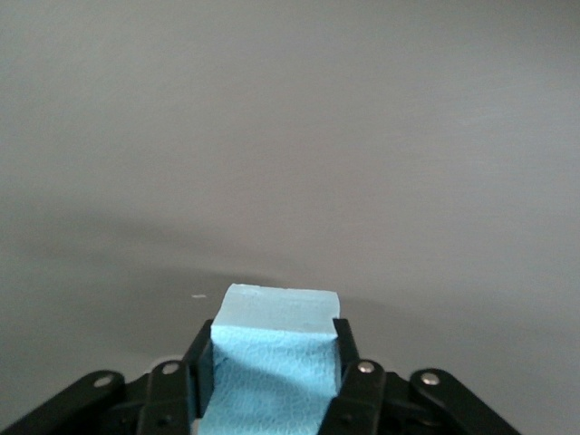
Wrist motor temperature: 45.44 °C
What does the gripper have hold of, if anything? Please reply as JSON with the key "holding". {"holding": "light blue block with a textured surface"}
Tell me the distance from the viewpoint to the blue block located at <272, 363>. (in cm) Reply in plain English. The distance between the lens and the blue block located at <272, 363> is 14.2 centimetres.
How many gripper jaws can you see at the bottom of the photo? There are two gripper jaws.
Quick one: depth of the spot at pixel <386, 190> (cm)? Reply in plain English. In camera coordinates, the spot at pixel <386, 190> has a depth of 25.3 centimetres.
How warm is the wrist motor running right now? The wrist motor is at 45.44 °C.
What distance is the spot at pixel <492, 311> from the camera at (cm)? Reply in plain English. The spot at pixel <492, 311> appears at a camera distance of 26.5 centimetres.
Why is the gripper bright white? The gripper is actually black, not white.
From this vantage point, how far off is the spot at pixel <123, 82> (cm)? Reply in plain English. The spot at pixel <123, 82> sits 24.0 centimetres from the camera.
